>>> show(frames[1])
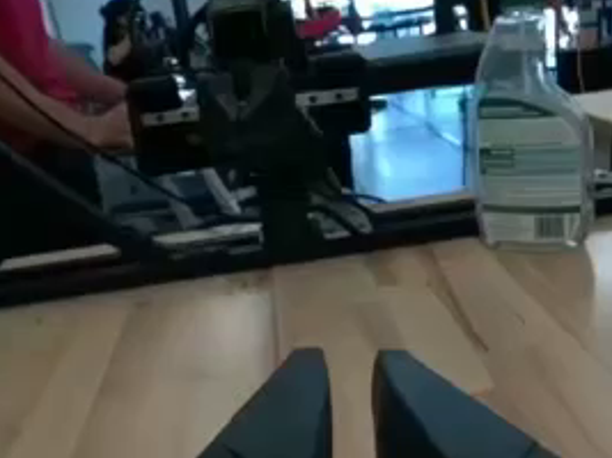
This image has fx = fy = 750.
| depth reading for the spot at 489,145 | 691 millimetres |
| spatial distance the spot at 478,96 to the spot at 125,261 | 391 millimetres |
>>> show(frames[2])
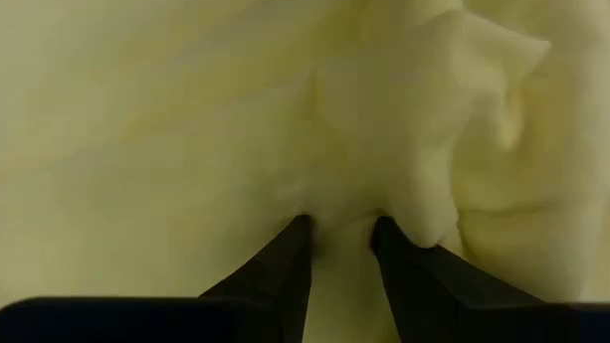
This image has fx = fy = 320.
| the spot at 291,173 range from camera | 110 millimetres |
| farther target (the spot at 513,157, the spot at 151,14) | the spot at 151,14 |
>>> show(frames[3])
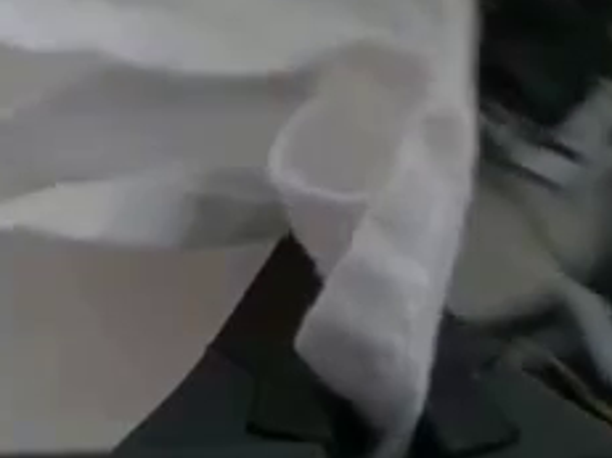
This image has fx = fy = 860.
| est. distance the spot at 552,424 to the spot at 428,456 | 10 millimetres |
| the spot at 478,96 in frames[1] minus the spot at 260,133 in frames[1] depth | 141 millimetres |
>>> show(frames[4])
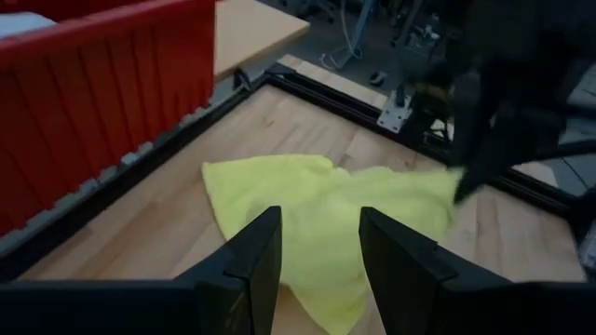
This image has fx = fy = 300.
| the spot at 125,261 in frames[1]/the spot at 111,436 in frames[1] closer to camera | the spot at 111,436 in frames[1] |
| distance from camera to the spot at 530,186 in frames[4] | 655 millimetres |
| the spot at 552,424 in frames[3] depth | 66 millimetres |
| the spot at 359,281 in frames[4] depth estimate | 364 millimetres |
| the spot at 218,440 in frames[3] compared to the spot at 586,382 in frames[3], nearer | the spot at 218,440 in frames[3] |
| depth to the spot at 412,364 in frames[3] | 77 millimetres |
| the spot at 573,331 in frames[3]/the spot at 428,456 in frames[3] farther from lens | the spot at 573,331 in frames[3] |
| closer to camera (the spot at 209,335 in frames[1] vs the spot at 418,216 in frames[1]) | the spot at 209,335 in frames[1] |
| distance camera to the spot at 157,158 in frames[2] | 113 millimetres |
